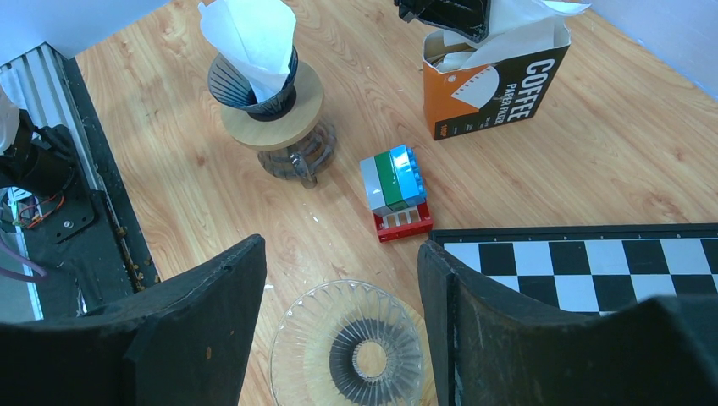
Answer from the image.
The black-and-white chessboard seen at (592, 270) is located 32.9 centimeters from the end effector's fingertips.
